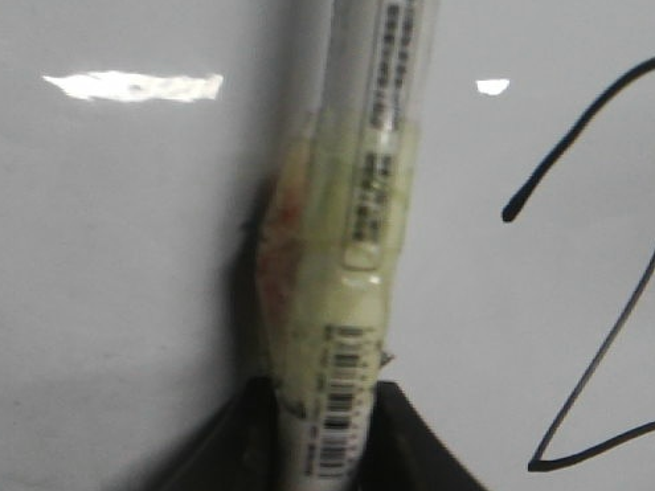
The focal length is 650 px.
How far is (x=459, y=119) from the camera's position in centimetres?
11.6

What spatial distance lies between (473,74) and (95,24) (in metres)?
0.062

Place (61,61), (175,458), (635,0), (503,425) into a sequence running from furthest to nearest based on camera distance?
(503,425) > (635,0) > (175,458) > (61,61)

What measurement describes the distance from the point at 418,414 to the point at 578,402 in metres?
0.079

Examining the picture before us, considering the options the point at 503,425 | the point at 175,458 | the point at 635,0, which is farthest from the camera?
the point at 503,425

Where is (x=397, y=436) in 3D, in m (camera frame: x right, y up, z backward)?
(0.010, -0.028, -0.095)

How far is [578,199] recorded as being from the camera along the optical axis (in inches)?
5.42

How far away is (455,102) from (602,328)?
7.5cm

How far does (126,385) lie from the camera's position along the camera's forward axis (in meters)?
0.097

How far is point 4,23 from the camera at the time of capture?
7.8 centimetres

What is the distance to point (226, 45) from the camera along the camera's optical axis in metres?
0.091

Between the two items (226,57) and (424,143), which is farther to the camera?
(424,143)

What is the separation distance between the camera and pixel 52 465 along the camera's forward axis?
3.78 inches

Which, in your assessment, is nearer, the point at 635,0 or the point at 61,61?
the point at 61,61

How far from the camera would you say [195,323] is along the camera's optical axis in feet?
0.330

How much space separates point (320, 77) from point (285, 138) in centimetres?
1.1

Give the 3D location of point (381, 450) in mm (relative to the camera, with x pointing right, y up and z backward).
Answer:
(8, -32, -102)

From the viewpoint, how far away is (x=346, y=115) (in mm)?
89

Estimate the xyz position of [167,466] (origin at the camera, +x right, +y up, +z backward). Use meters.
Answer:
(-0.026, -0.036, -0.106)

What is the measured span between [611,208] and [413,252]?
0.053m

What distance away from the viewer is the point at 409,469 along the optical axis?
89mm

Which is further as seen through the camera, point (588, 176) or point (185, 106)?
point (588, 176)
